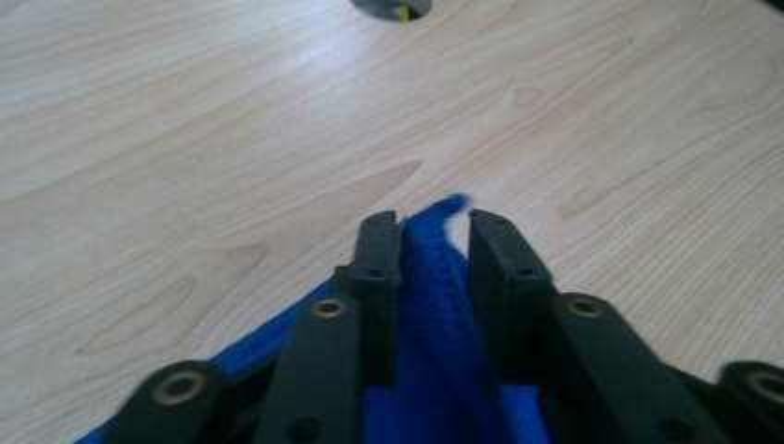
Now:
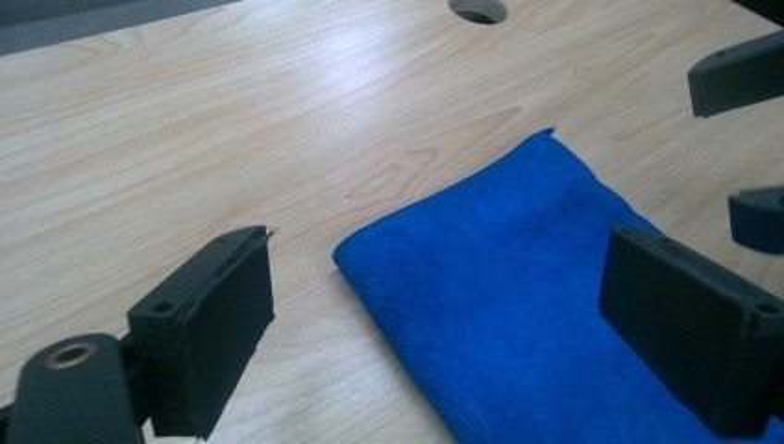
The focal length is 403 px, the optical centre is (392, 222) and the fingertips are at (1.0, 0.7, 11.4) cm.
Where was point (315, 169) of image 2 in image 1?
[34, 296]
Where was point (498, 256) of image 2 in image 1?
out of view
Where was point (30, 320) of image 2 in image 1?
out of view
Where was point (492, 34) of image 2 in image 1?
[403, 37]
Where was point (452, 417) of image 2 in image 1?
out of view
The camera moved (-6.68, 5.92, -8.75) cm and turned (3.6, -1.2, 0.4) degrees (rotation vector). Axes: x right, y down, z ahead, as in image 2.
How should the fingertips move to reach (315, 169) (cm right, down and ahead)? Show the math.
Match in image 1: (34, 296)
Lens distortion: small
With the camera's turn undone = (34, 296) rotated by (-3.6, 1.2, -0.4) degrees = (45, 323)
Parallax in x = 45 - 315 = -270 px
Pixels from centre = 45 - 392 = -347 px
Depth = (focal length * move right - pixels from centre * move ahead) / parallax = (403 * (-6.68) - (-347) * (-8.75)) / (-270) = (-2692.04 - 3036.25) / (-270) = -5728.29 / (-270) = 21.2 cm
Right of the camera = (x - centre x) * depth / focal length = (315 - 392) * 21.2 / 403 = -4.1 cm
Down from the camera = (y - centre y) * depth / focal length = (169 - 222) * 21.2 / 403 = -2.8 cm
From the fingertips = (right, down, depth) - fingertips = (-4.1, -2.8, 21.2) - (1.0, 0.7, 11.4) = (-5.1, -3.5, 9.8) cm
Between the fingers? no
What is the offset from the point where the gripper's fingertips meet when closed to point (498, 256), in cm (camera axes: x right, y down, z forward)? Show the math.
Match in image 1: out of view, so can't triangulate
Estimated depth ≈ 19.2 cm
Right of the camera = (x - centre x) * depth / focal length = (498 - 392) * 19.2 / 403 = 5.1 cm
Down from the camera = (y - centre y) * depth / focal length = (256 - 222) * 19.2 / 403 = 1.6 cm
From the fingertips = (right, down, depth) - fingertips = (5.1, 1.6, 19.2) - (1.0, 0.7, 11.4) = (4.1, 0.9, 7.8) cm
Between the fingers? no
